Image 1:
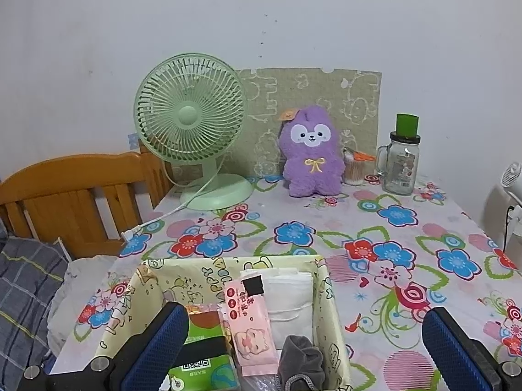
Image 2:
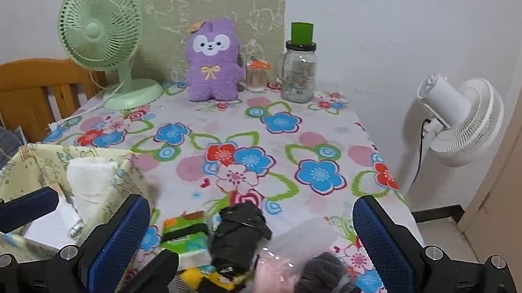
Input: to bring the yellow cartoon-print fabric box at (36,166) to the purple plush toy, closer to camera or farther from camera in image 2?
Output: Farther.
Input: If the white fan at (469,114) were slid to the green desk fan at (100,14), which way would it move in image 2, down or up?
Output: Up.
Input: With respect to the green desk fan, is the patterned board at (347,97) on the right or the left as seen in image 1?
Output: Right.
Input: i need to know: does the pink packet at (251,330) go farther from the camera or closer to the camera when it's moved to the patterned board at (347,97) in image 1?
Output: Farther.
